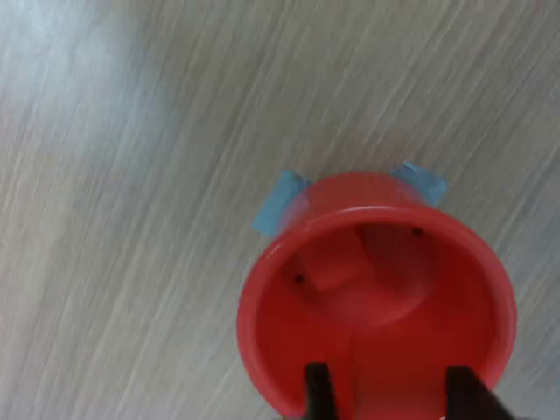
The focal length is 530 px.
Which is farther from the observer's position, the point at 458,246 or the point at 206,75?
the point at 206,75

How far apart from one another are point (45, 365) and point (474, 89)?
9.92 inches

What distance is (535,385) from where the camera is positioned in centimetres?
27.6

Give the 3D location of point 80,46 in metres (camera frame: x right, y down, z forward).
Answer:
(-0.084, -0.070, 0.229)

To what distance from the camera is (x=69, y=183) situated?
0.822 feet

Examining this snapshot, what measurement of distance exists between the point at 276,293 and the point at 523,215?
0.389 feet

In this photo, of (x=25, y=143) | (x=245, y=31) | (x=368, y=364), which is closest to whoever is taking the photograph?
(x=368, y=364)

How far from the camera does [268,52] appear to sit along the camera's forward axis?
0.743ft

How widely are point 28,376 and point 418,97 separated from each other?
24.4 centimetres

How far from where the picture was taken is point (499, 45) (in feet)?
0.73

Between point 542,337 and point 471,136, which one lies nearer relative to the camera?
point 471,136

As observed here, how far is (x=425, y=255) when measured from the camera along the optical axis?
0.811 feet

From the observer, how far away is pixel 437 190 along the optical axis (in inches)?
9.58

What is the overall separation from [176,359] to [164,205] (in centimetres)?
8.5

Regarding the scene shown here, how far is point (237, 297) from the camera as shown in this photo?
0.875 ft

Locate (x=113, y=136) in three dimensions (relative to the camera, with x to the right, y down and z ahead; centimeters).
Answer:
(-7.5, -3.4, 24.2)

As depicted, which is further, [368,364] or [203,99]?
[203,99]

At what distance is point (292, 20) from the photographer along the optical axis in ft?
0.73

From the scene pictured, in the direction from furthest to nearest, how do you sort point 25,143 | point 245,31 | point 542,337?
point 542,337 → point 25,143 → point 245,31

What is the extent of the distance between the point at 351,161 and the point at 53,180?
0.452 ft

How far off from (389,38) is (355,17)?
0.054 feet

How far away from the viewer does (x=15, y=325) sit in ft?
0.91

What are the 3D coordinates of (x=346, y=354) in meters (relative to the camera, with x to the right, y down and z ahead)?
(0.030, 0.063, 0.237)
